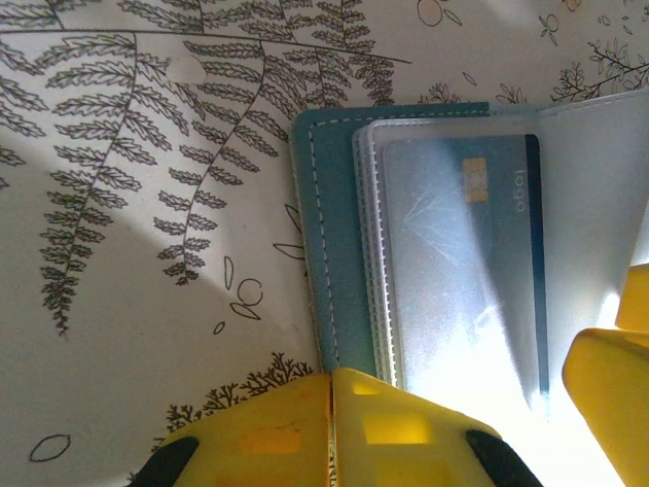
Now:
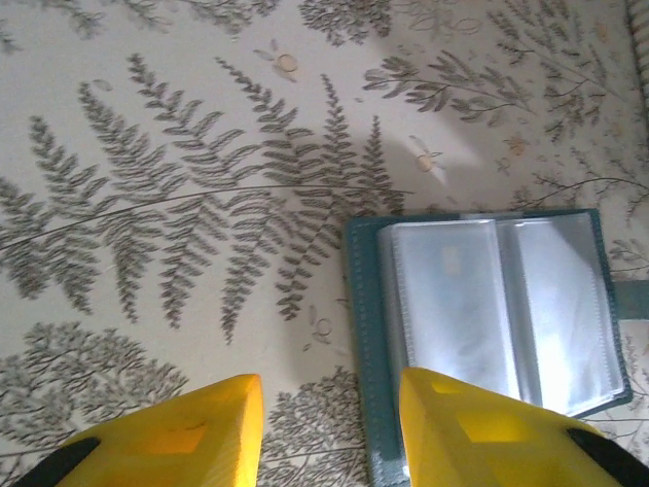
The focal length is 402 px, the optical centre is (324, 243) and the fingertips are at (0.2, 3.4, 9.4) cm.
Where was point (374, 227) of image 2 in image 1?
[347, 126]
